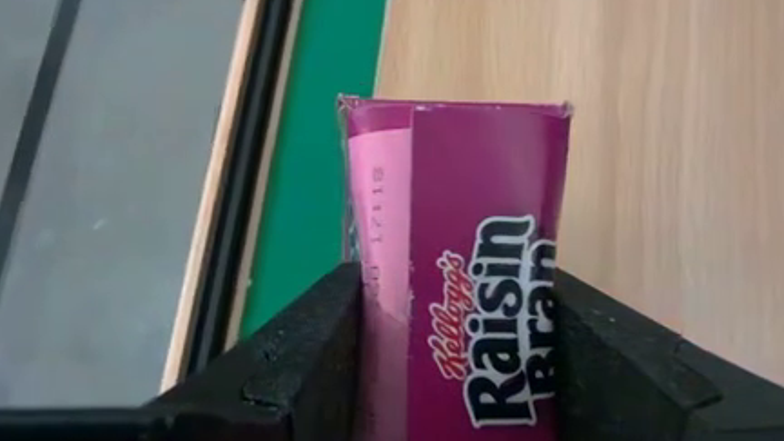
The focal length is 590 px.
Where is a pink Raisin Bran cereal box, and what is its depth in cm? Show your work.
Position in the image: (454, 162)
Edge pixels: (363, 301), (552, 307)
Span in pixels = √((552 - 363)² + (307 - 301)²) = 189 px
Physical span ≈ 2.8 cm
Distance = focal length · physical span / span in pixels = 590 · 2.8 / 189 = 8.7 cm
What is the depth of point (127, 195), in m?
1.436
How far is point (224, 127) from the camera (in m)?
0.431
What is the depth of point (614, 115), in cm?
22.7
